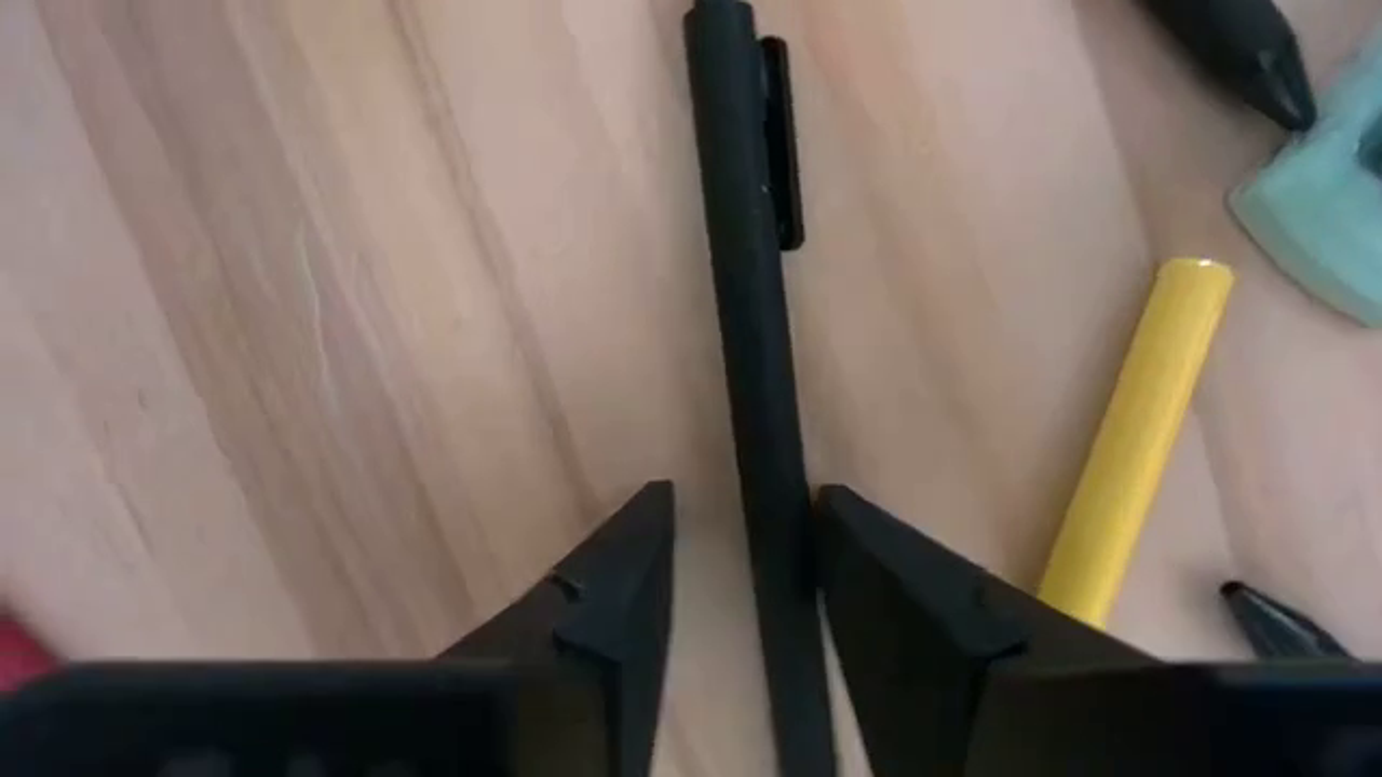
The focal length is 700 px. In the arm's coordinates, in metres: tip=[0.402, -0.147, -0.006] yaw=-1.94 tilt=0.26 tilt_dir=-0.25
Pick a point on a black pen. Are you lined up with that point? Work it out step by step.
Black pen: pixel (741, 96)
Where the gripper would land: (751, 513)
Offset right in the picture ~ -0.002 m
Offset up in the picture ~ 0.058 m
Picture right, in the arm's axes = (cos(yaw), sin(yaw)) = (cos(-1.94), sin(-1.94)) = (-0.361, -0.933)
Picture up, in the arm's axes = (-sin(yaw), cos(yaw)) = (0.933, -0.361)
Move = offset right * picture right + offset up * picture up = -0.002 * (-0.361, -0.933) + 0.058 * (0.933, -0.361) = (0.055, -0.019) m
Target = tip + move = (0.402, -0.147) + (0.055, -0.019) = (0.457, -0.166) m
Length of the move = sqrt(0.055**2 + (-0.019)**2) = 0.058 m
Lined up (within 0.02 m)? 0.058 >= 0.02, so no
